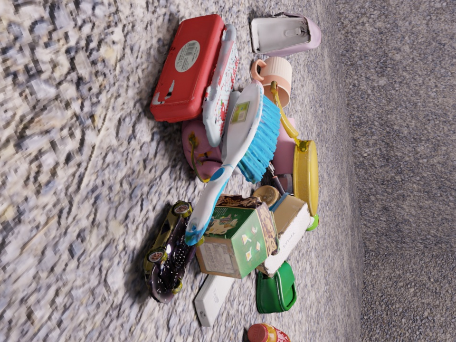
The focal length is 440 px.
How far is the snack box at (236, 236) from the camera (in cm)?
71.6
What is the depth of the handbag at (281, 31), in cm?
110.2
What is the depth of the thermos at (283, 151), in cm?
112.9
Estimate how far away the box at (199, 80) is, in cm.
65.4
